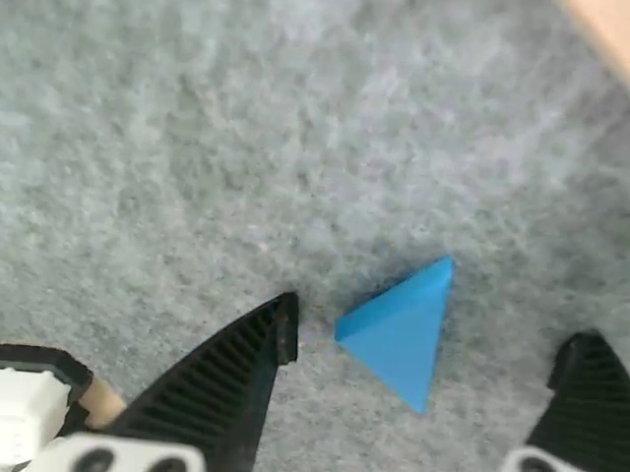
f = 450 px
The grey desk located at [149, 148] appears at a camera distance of 10.8 centimeters.
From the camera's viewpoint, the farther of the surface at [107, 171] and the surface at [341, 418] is the surface at [341, 418].
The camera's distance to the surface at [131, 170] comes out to 11.2 centimeters.
